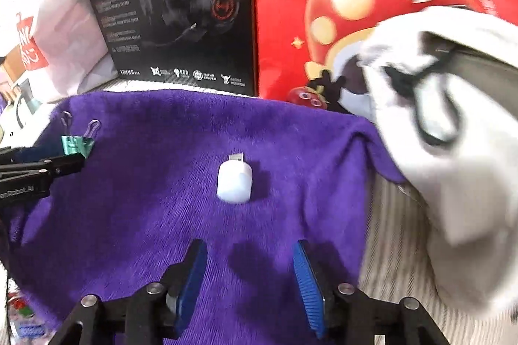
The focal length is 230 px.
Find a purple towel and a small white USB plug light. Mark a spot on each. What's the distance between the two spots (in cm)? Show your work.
Purple towel: at (157, 202), depth ≈ 16.1 cm
Small white USB plug light: at (235, 180), depth ≈ 14.5 cm
Gap across the image ≈ 6.2 cm
Depth gap = 16.1 - 14.5 = 1.6 cm
Straight-line distance = √(gap across the image² + depth gap²) = √(6.2² + 1.6²) = 6.4 cm
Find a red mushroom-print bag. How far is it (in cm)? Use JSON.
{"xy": [375, 11], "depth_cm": 8.9}
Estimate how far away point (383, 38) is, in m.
0.08
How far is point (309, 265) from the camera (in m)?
0.09
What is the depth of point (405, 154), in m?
0.09
